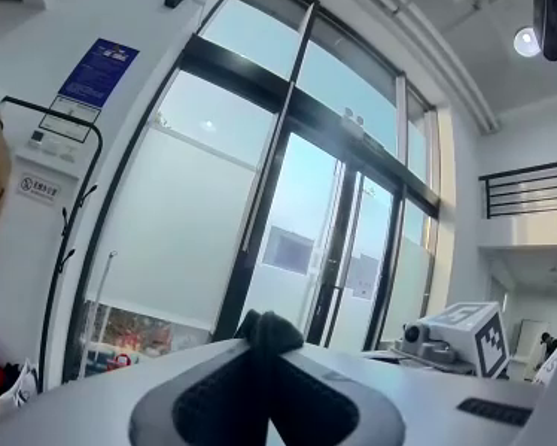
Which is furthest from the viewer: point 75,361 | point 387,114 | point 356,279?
point 387,114

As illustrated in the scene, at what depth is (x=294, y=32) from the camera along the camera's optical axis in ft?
6.868

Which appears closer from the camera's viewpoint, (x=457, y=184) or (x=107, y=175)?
(x=107, y=175)

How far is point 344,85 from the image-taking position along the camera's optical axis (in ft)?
7.739

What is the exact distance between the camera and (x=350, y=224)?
2.097 m

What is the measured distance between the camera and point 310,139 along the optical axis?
2003mm

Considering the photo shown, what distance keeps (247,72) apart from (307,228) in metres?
1.412

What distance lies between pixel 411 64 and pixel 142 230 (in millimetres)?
4174

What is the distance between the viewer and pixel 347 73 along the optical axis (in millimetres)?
2434

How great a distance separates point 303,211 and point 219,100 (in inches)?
45.33

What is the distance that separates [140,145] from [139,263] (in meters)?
0.812

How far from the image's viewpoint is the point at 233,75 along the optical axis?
1644 mm

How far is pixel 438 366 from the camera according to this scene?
0.539 ft

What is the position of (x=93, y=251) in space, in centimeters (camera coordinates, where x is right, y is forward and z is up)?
(-111.8, 109.8, -16.6)

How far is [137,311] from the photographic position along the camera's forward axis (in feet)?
4.124

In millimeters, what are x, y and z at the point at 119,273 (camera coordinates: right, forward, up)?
(-1019, 1226, -325)

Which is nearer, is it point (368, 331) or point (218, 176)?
point (218, 176)

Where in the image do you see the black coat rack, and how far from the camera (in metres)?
[64, 242], 0.689 metres
